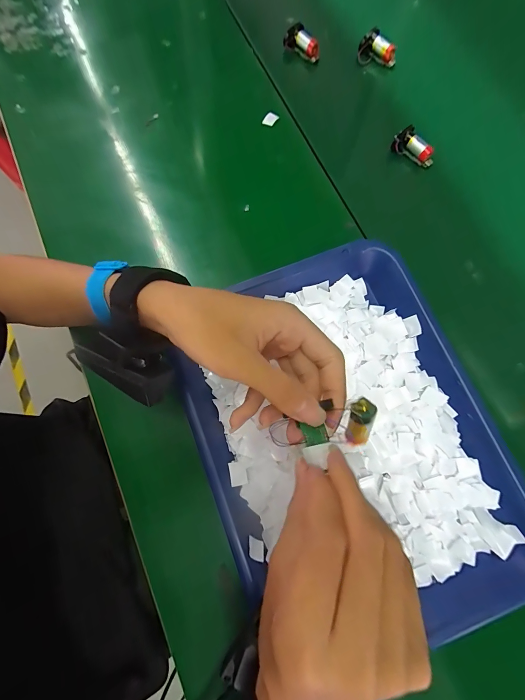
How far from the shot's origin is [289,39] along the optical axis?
0.42 metres

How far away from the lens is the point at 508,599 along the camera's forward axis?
24.5 centimetres

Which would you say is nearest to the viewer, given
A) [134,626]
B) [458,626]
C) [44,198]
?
[458,626]

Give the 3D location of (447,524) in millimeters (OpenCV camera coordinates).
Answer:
(164, 155, 271)

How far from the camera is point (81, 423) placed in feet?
1.06

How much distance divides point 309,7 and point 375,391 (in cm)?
95.7

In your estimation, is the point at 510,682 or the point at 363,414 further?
the point at 510,682

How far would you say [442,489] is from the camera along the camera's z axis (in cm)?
27.7

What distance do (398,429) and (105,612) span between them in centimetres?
32.4

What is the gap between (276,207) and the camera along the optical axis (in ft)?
1.85

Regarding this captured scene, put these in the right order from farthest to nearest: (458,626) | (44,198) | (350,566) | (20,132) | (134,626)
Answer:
1. (44,198)
2. (20,132)
3. (134,626)
4. (458,626)
5. (350,566)

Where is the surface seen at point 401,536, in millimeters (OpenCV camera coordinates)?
(121, 162, 266)

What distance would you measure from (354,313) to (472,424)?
0.15 m

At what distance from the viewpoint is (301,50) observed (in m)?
0.42

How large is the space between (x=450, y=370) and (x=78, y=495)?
15.43 inches

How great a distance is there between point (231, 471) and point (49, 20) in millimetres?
645

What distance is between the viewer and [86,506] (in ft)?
1.05

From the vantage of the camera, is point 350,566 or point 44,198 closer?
point 350,566

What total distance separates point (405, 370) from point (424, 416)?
4.7cm

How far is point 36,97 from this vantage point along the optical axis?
42.2 centimetres

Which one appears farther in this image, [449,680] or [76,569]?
[449,680]

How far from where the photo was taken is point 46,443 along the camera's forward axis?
308mm

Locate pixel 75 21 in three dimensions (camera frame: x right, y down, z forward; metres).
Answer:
(-0.271, -0.477, 0.444)
